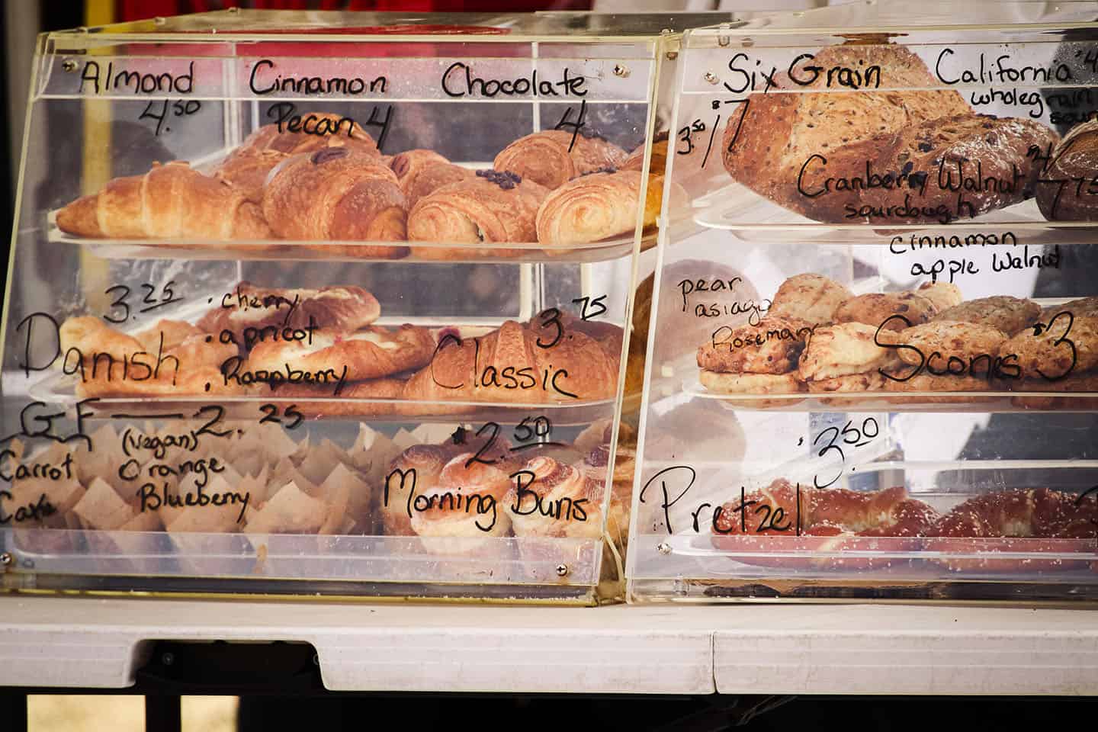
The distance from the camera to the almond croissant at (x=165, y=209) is 37.4 inches.
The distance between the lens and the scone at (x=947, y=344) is 36.2 inches.
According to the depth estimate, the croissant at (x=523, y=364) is 36.9 inches from the camera.
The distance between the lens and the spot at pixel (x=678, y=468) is 36.6 inches.
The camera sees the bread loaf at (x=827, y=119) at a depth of 36.8 inches.
